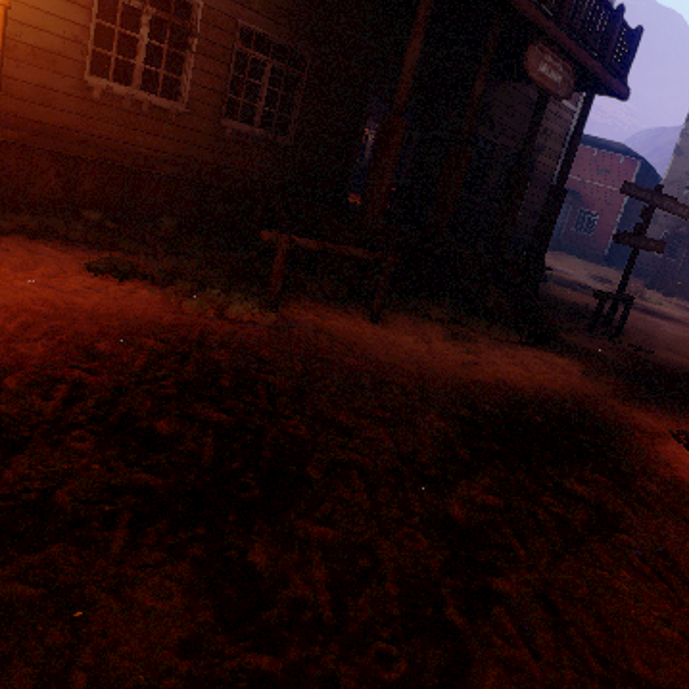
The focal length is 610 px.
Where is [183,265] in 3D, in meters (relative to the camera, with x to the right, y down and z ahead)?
(-1.93, -0.96, 8.21)

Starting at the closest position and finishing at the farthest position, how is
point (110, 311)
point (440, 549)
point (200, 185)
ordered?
point (440, 549)
point (110, 311)
point (200, 185)

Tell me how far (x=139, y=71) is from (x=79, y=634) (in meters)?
8.61

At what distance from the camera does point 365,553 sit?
10.8 ft

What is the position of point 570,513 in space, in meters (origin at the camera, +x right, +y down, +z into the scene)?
(1.67, 1.25, 4.25)

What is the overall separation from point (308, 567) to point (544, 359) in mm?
6625

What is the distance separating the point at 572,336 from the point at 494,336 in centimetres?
250

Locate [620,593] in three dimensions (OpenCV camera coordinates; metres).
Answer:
(1.66, 1.50, 3.38)

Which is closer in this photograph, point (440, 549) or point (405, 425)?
point (440, 549)

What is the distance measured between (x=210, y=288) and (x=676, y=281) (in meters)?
31.5

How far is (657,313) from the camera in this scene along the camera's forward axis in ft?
67.6

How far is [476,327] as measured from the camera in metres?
9.56

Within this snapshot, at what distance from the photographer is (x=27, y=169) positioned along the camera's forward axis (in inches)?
355

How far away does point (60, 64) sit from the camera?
870 cm

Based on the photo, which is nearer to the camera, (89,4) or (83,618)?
(83,618)

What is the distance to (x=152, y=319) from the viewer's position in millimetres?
6169

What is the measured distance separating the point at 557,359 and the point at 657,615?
20.0 feet

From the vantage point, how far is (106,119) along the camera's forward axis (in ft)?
30.4

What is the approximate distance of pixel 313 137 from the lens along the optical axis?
37.8 feet

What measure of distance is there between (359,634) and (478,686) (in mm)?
563

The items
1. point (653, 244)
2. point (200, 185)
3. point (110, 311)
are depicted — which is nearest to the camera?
point (110, 311)

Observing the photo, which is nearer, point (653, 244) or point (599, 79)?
point (599, 79)

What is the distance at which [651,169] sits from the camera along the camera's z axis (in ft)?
125
